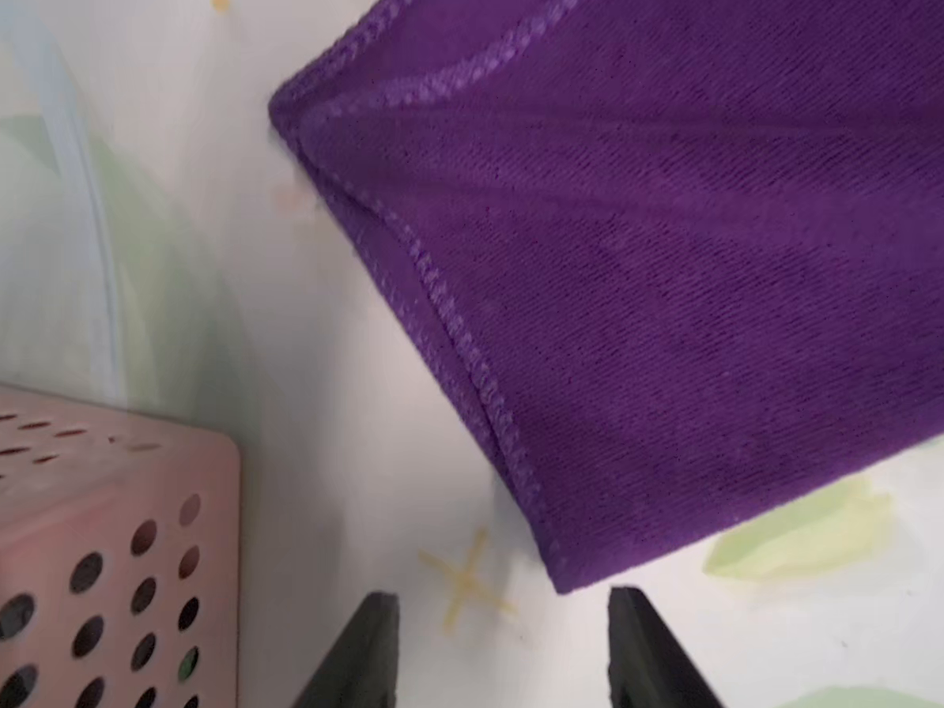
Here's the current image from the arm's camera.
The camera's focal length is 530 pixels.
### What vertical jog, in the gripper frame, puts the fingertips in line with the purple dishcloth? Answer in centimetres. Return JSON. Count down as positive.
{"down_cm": -6.4}

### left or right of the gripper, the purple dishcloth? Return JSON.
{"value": "right"}

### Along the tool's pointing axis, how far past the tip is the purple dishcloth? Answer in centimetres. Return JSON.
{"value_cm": 5.3}

